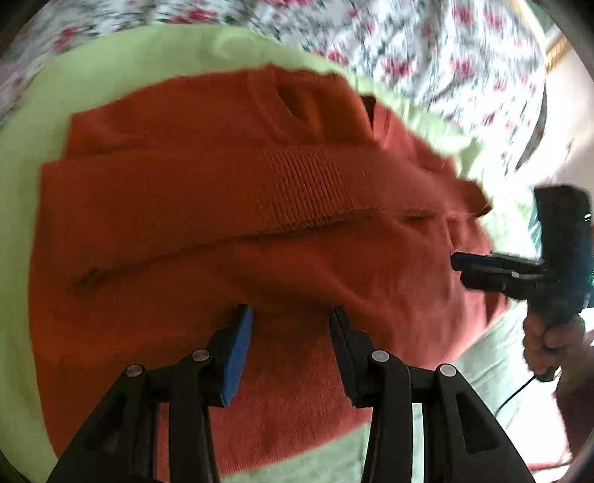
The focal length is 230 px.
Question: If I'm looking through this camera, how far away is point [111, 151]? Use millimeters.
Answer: about 112 mm

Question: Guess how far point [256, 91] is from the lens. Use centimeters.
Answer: about 16.7 cm

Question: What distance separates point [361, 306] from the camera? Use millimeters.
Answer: about 130 mm

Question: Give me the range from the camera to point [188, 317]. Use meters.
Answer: about 0.105 m

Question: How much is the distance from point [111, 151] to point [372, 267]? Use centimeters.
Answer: about 19.4 cm

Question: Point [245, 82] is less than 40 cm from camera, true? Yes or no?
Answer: yes

